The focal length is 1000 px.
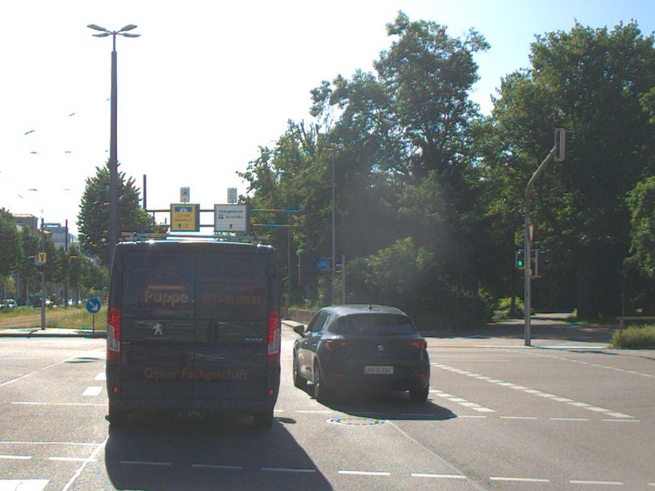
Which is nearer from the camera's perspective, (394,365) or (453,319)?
(394,365)

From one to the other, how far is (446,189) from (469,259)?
26.6ft

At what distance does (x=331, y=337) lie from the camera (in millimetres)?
15227

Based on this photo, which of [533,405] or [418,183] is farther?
[418,183]

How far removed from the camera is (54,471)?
8884 millimetres

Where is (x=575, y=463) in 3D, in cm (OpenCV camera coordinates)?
(245, 208, 1018)

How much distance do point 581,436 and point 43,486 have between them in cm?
672

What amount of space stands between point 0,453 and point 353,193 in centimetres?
4639

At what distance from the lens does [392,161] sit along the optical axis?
64.2 metres

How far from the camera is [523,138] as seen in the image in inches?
2568

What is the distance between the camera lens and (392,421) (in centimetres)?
1318

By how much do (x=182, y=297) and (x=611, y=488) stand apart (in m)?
4.90

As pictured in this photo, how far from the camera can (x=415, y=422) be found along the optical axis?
1308 cm

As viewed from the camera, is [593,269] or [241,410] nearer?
[241,410]

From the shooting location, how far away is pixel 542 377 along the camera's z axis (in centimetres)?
2026

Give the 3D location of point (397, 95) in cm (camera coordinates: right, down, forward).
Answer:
(447, -932, 6656)

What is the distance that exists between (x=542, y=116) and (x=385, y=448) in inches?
2236

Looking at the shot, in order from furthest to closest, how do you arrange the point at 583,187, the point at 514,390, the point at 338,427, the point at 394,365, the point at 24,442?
the point at 583,187, the point at 514,390, the point at 394,365, the point at 338,427, the point at 24,442

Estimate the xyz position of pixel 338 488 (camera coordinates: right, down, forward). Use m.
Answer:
(0.09, 1.96, 8.47)

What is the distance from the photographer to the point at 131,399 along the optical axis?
36.0ft

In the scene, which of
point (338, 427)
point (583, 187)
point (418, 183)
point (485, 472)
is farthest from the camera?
point (583, 187)

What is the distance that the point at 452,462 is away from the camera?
32.9ft

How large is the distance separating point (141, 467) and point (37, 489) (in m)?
1.30
